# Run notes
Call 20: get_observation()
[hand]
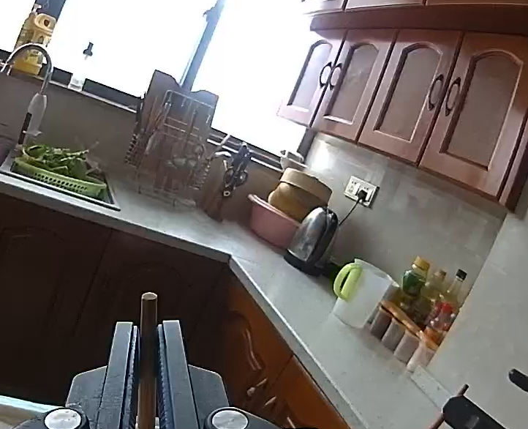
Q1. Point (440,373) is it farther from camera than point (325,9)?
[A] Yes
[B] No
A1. B

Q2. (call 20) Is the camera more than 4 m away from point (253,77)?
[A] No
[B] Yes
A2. A

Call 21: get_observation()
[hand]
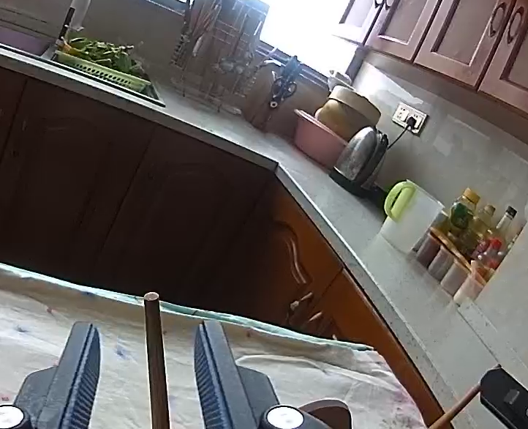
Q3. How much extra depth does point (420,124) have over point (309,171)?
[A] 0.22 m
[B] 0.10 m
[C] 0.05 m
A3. A

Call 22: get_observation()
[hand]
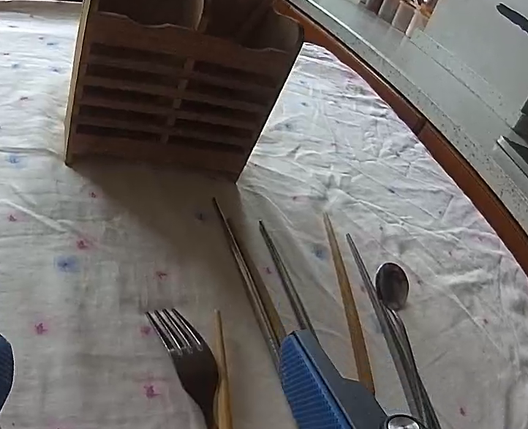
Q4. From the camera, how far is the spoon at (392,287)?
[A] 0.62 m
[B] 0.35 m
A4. B

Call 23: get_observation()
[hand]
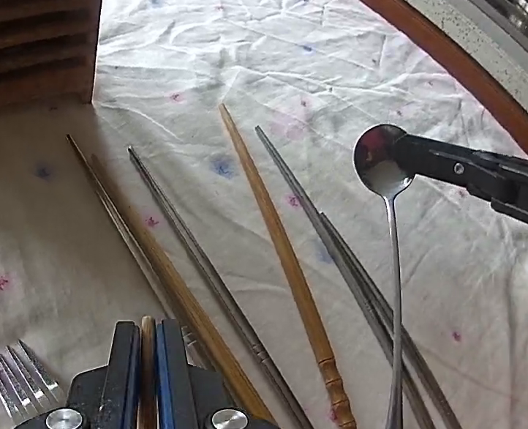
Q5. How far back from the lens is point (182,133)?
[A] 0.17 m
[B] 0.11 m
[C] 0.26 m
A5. C

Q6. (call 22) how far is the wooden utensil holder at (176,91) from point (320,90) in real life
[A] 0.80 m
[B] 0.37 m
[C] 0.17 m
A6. B

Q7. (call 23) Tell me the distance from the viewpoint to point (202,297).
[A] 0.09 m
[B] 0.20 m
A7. B

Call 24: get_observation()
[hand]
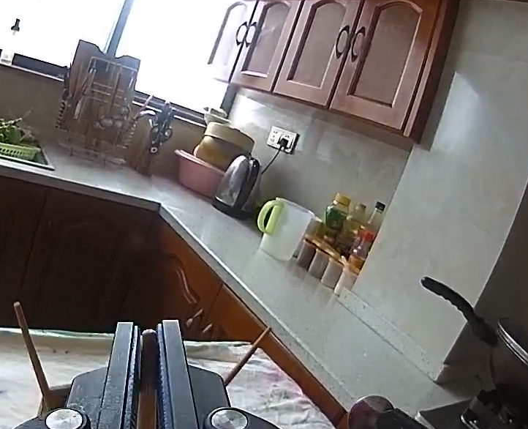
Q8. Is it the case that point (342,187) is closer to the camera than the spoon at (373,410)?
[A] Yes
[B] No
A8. B

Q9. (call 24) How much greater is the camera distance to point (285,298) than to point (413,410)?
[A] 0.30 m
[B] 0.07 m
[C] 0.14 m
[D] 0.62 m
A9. A

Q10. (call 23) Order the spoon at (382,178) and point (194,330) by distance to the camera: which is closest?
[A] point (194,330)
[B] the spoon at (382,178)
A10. A

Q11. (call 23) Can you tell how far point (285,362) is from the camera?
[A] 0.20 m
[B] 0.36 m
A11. A

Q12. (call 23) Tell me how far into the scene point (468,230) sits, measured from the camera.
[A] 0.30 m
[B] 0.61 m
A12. A

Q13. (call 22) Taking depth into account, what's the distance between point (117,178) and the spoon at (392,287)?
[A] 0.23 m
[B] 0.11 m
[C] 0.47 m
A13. A

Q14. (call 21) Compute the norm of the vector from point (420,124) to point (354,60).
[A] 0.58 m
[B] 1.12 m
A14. A

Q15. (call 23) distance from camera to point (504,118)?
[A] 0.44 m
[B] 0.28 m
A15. A

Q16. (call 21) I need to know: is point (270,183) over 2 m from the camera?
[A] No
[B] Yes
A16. A

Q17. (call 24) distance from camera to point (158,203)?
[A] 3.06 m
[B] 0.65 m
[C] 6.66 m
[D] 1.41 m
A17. D

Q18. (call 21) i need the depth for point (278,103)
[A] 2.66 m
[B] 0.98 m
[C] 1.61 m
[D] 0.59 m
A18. C

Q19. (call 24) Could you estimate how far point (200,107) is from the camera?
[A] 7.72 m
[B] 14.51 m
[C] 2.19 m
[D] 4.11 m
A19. C

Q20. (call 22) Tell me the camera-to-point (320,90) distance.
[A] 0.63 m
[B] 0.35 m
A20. A

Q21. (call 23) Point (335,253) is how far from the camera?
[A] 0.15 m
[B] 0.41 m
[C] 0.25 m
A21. C

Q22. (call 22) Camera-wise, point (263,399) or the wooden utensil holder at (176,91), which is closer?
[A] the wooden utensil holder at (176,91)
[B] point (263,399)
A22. B

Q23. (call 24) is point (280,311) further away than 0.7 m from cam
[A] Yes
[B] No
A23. A

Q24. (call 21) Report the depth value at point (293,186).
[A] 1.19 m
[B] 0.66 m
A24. A

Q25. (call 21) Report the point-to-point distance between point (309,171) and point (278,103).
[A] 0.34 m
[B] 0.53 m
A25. A

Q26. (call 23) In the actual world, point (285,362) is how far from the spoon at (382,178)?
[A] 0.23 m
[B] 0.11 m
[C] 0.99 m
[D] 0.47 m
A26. B

